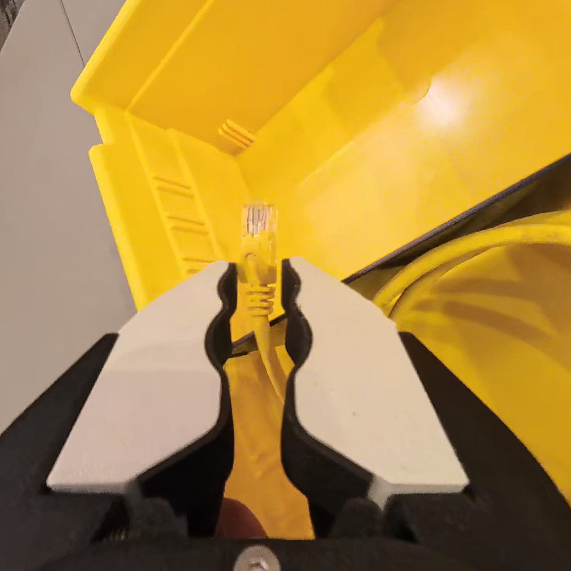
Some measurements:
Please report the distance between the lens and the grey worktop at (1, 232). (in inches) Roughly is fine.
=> 19 inches
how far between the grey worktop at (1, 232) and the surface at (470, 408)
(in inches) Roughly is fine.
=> 22 inches
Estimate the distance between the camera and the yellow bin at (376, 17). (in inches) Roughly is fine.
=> 8 inches
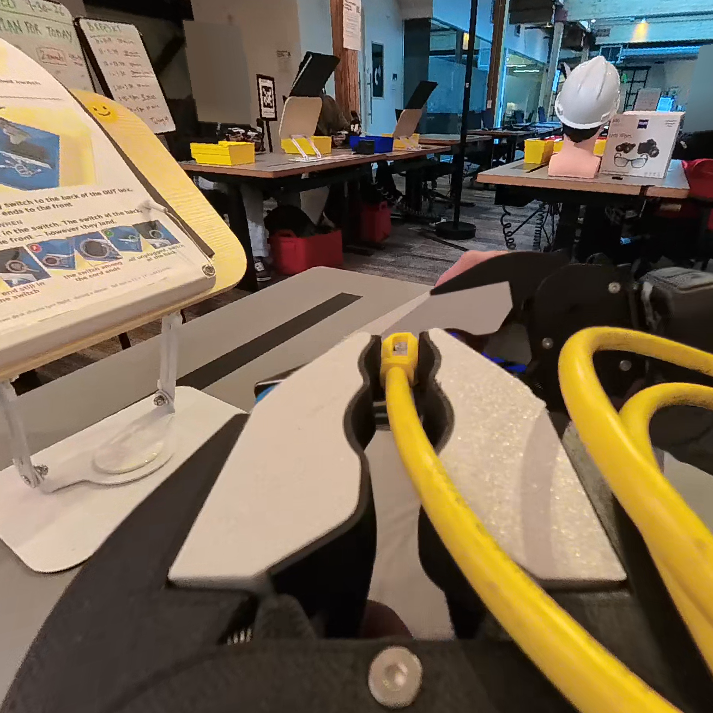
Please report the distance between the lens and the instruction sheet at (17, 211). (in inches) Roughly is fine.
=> 15 inches
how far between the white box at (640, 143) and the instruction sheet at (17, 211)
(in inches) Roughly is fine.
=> 79 inches
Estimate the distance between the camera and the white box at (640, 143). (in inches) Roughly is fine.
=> 65 inches
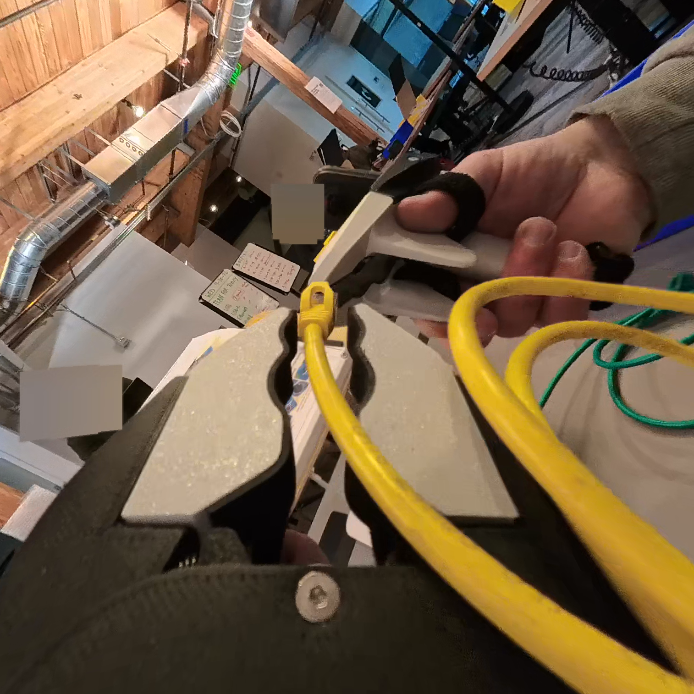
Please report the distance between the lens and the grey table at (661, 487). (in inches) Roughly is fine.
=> 12 inches
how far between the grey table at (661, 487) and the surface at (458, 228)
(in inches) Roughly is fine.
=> 11 inches
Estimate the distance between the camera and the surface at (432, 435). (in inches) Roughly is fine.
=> 3 inches
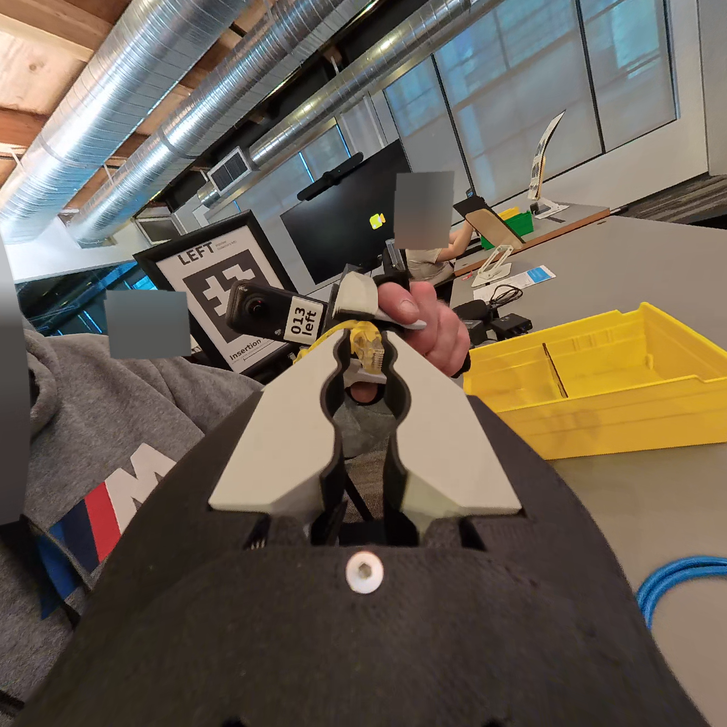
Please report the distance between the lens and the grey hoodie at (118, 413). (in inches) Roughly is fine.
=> 14 inches
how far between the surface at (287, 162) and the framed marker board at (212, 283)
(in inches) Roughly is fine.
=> 202 inches
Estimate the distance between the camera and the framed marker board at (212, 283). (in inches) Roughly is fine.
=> 26 inches
